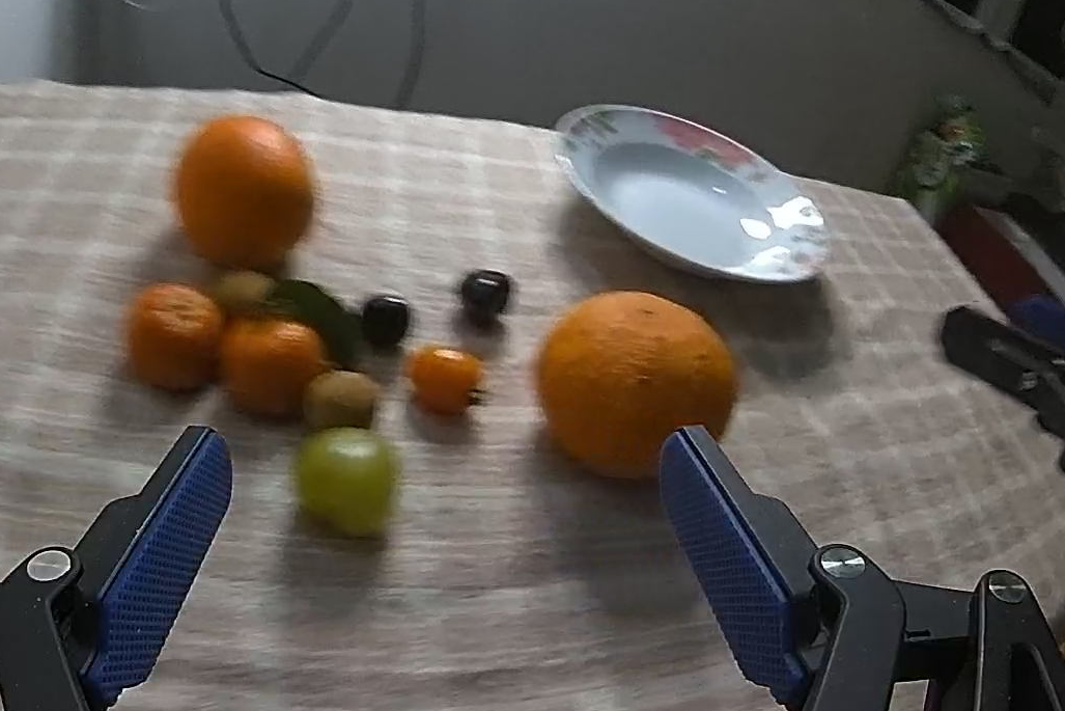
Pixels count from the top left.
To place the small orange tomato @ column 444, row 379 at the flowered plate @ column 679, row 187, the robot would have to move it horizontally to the right in the image.
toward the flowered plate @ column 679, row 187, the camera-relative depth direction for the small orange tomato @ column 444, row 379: farther
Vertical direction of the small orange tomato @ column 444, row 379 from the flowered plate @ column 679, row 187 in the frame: down
